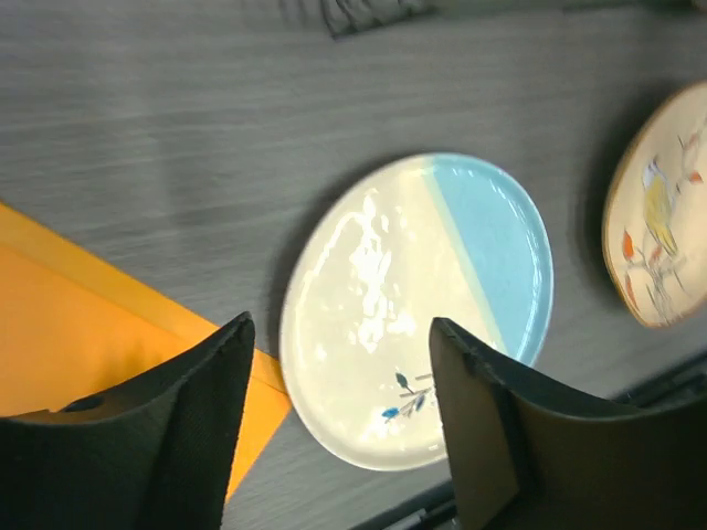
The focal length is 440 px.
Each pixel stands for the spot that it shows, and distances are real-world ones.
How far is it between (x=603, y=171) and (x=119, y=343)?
14.05 inches

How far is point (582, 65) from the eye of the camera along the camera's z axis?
1.012ft

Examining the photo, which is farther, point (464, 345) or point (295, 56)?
point (295, 56)

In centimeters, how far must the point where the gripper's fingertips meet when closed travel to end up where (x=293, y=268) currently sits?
10.0

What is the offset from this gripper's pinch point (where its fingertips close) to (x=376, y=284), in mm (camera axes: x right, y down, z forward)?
(17, -8, 117)

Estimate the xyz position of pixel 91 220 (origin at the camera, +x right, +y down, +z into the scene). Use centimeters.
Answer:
(-11.9, -2.1, 19.4)

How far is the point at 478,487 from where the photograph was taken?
0.309 feet

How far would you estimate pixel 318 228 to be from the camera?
23.2cm

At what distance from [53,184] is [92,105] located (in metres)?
0.038

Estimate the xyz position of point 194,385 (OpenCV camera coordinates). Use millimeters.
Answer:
(-32, 24, 88)

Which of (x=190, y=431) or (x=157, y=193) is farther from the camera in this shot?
(x=157, y=193)

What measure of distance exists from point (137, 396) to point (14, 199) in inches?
6.16

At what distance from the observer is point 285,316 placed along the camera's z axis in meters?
0.230

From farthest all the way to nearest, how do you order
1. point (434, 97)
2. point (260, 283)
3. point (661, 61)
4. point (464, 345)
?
point (661, 61) → point (434, 97) → point (260, 283) → point (464, 345)

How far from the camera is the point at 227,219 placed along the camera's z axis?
0.725 feet

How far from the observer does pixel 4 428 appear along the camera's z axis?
42mm

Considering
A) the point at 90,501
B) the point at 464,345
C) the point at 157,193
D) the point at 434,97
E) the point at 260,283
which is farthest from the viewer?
the point at 434,97

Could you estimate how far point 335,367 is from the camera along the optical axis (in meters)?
0.256

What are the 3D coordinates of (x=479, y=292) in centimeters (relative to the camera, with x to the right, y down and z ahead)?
(8.6, 1.7, 29.9)

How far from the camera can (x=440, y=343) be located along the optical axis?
130 millimetres

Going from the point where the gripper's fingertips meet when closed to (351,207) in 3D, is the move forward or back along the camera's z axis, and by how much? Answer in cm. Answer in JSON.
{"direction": "forward", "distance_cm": 9.2}

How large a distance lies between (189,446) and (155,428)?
0.018m

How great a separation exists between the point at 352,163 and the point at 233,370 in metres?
0.157

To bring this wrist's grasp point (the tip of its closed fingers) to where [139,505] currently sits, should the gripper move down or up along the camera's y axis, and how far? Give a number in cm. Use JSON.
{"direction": "down", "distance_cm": 1.9}

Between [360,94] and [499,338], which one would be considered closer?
[360,94]

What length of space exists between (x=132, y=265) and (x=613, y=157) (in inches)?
13.89

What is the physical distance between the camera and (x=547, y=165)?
312 millimetres
